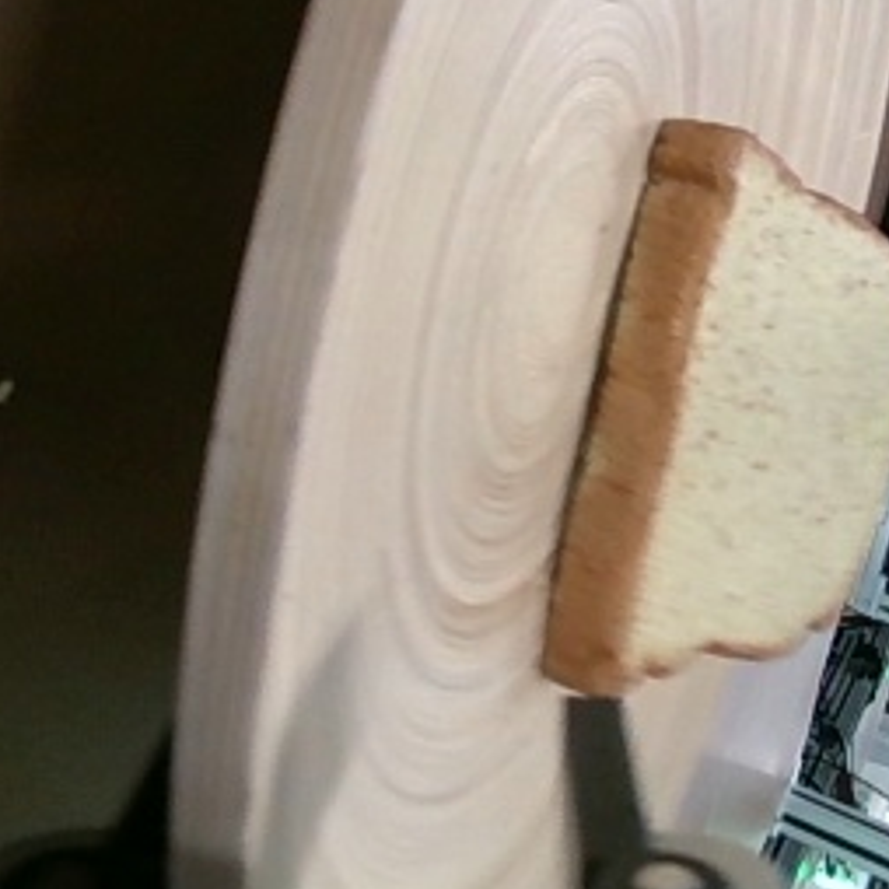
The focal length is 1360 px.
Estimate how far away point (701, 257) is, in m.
0.237
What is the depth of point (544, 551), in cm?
23.3
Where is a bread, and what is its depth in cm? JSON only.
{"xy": [747, 411], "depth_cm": 25.6}
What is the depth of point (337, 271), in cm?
10.4
